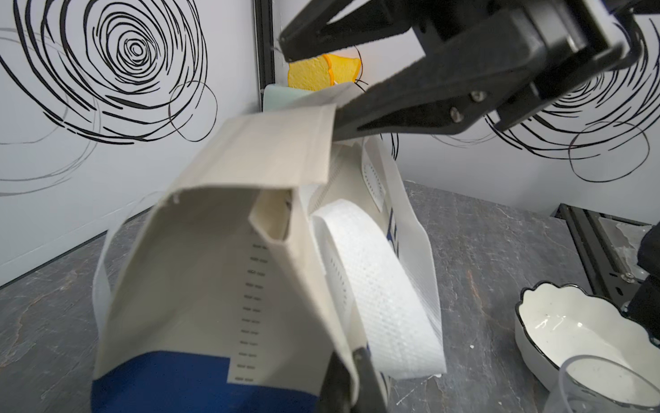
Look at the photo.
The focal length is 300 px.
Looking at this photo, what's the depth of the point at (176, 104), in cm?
Roughly 60.4 centimetres.
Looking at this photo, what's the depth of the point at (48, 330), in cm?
Roughly 35.5 centimetres.
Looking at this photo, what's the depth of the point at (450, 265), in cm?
Roughly 45.4 centimetres.
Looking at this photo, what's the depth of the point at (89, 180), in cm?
Roughly 50.1 centimetres.
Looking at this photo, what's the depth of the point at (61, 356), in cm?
Roughly 33.0 centimetres.
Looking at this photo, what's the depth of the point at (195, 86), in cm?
Roughly 62.9 centimetres.
